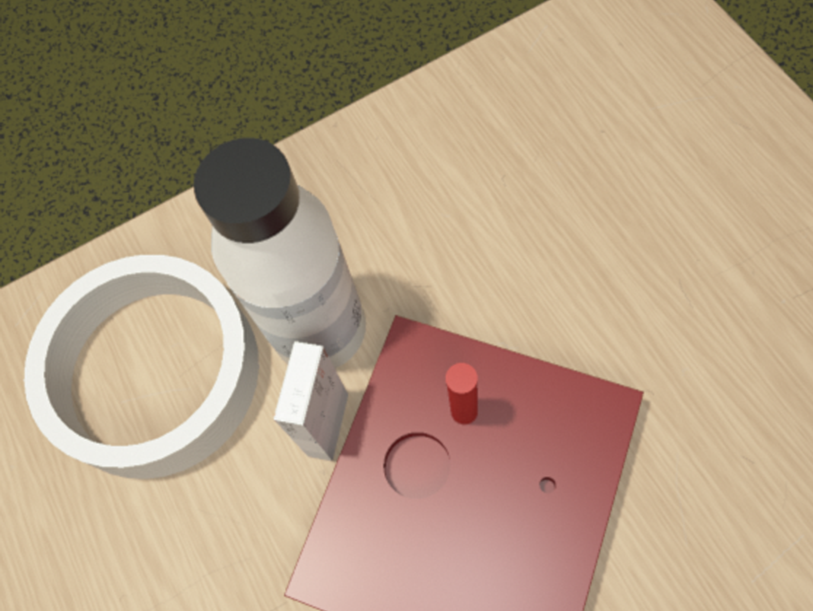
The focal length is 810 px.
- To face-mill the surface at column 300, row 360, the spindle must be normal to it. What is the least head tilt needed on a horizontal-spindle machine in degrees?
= 90
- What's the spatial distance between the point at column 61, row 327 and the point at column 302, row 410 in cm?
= 13.1
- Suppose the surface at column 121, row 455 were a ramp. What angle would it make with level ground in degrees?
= 0
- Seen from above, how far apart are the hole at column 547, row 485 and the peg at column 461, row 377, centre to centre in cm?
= 4.3
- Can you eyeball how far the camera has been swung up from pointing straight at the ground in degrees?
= 24
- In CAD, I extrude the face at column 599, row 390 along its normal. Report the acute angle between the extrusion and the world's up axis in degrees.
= 0
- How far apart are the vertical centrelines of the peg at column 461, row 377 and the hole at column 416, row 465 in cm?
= 2.8
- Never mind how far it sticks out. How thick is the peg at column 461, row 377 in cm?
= 1.1
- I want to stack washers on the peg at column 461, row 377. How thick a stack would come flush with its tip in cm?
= 4.3
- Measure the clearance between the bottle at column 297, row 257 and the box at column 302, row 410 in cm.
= 0.8
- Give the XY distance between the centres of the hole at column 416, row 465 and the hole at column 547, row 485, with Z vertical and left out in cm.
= 5.1
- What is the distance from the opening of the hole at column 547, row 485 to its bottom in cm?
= 0.7
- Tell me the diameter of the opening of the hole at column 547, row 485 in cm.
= 0.6
